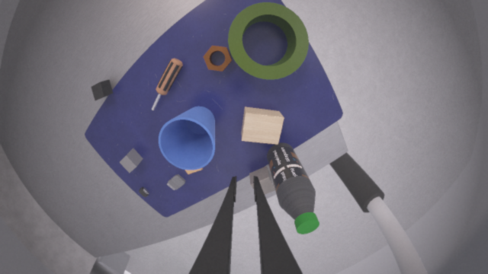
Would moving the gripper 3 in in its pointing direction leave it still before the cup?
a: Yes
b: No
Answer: a
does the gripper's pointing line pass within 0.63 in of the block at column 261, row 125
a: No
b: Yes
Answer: a
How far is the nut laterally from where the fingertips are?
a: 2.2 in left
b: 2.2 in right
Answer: a
